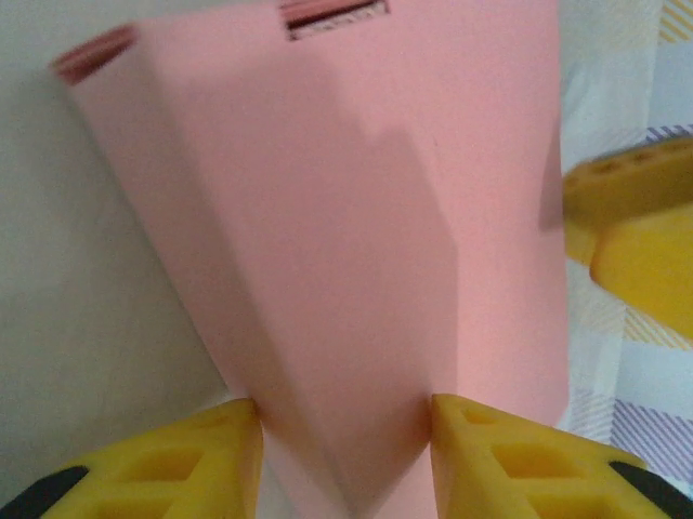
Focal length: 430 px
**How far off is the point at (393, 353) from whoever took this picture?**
The z-distance from the camera to the point at (393, 353) is 8.6 centimeters.

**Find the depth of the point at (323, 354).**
The point at (323, 354) is at a depth of 7.3 centimeters.

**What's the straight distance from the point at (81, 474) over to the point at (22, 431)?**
Measured point to point, the point at (81, 474) and the point at (22, 431) are 2.3 centimeters apart.

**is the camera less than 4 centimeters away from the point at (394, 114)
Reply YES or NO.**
NO.

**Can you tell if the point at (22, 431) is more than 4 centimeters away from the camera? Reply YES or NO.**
YES.

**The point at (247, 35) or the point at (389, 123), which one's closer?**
Depth-wise, of the point at (389, 123) and the point at (247, 35), the nearer is the point at (247, 35).

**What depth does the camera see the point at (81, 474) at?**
The estimated depth of the point at (81, 474) from the camera is 6.1 centimeters.

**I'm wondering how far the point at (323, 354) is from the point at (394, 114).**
The point at (394, 114) and the point at (323, 354) sit about 4.5 centimeters from each other.

